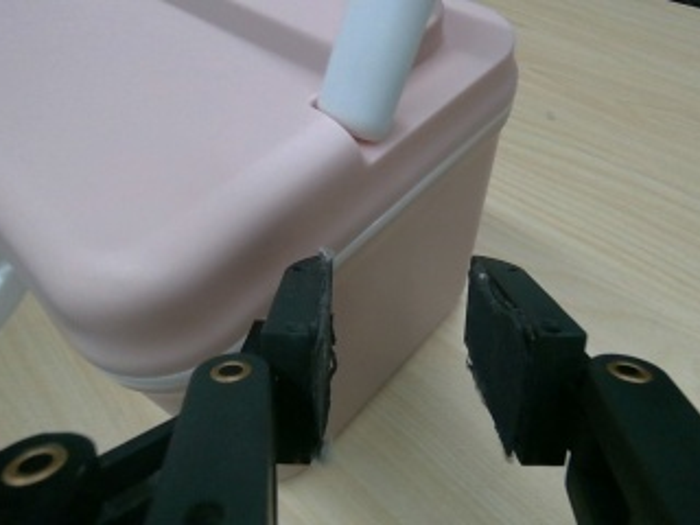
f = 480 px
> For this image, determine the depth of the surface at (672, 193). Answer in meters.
0.293 meters.
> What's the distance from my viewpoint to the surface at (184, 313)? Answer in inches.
4.2 inches.
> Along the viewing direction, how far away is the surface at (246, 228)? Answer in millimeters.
111 millimeters.
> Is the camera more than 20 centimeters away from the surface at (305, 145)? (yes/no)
No.
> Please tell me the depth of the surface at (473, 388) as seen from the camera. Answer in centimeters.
23.4 centimeters.
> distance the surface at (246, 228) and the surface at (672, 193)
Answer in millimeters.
293 millimeters.
